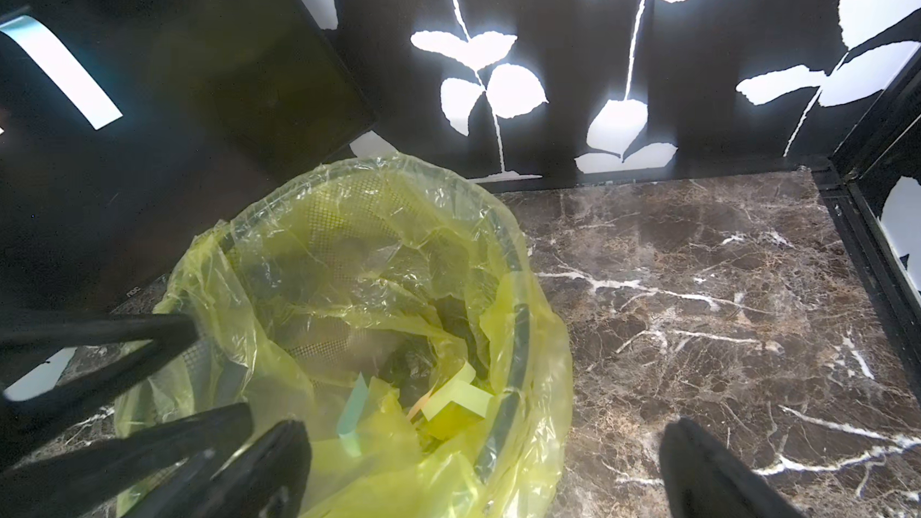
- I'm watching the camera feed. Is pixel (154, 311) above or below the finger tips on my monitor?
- In the shot, pixel (154, 311) is above the finger tips.
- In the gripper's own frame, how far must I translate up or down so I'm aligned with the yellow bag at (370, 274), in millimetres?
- The gripper should go 105 mm down.
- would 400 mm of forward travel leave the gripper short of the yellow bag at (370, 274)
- no
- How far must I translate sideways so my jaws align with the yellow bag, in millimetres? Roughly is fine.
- Roughly 106 mm left.
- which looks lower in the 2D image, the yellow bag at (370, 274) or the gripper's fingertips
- The gripper's fingertips are lower in the 2D image.
